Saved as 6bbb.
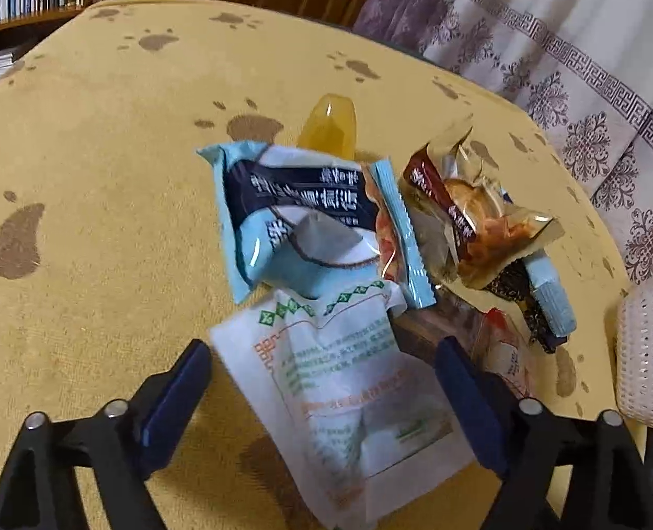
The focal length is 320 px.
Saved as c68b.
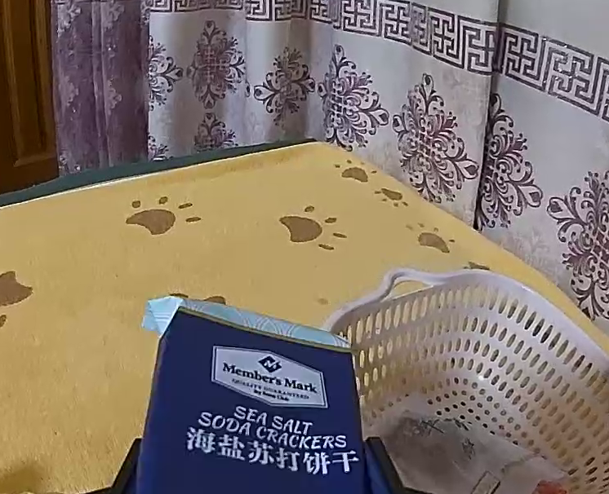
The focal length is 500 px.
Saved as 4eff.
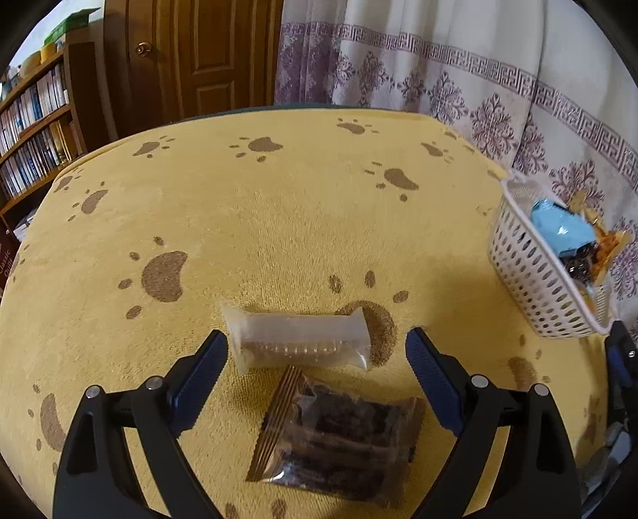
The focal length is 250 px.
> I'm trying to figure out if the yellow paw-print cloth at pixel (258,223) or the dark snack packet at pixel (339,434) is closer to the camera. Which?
dark snack packet
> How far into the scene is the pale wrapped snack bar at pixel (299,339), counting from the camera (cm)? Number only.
12.1
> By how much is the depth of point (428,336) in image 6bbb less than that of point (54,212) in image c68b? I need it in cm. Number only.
28.8
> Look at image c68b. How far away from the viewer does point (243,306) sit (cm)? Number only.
35.3
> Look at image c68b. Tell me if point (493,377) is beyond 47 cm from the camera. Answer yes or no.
No.
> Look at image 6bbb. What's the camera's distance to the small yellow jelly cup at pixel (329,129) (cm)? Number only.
16.7
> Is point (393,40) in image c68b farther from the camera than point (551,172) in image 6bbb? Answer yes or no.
Yes.
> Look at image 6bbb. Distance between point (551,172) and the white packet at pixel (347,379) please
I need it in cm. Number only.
47.5
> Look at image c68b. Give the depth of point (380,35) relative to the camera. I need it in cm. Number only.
53.2
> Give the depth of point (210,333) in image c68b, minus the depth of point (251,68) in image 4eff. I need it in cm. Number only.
-69.3
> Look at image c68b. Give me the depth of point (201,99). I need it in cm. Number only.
77.0
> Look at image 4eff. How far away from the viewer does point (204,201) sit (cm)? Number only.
19.9
